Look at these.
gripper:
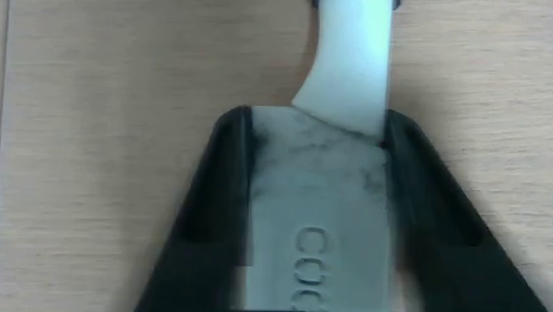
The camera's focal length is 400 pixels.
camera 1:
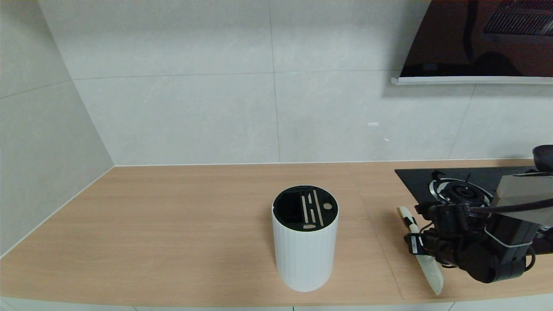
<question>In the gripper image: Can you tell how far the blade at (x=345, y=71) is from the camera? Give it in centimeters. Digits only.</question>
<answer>12.3</answer>
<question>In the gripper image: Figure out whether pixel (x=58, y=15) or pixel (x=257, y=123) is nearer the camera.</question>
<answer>pixel (x=257, y=123)</answer>
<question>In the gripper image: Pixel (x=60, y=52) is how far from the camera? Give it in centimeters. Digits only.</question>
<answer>15.1</answer>
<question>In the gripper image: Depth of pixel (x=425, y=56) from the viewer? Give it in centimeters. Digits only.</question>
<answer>15.0</answer>
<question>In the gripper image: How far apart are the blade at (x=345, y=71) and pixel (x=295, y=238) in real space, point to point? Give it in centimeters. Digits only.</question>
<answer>5.2</answer>
